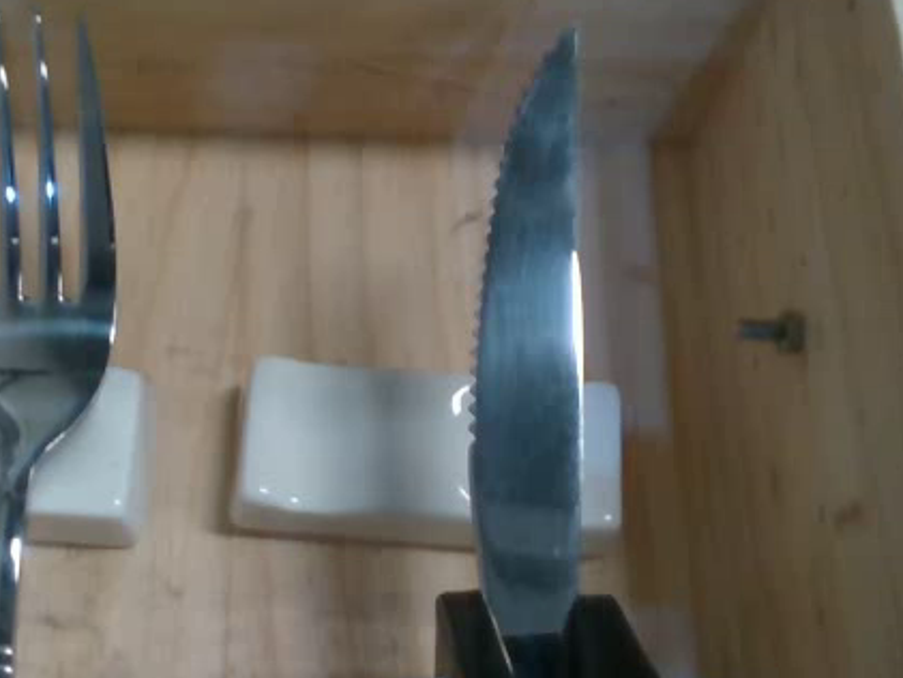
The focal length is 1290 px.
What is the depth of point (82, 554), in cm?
25.7
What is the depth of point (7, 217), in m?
0.251
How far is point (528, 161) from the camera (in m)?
0.176
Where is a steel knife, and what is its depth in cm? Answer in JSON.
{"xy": [530, 425], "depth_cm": 17.9}
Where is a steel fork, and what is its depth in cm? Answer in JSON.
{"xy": [11, 436], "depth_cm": 24.3}
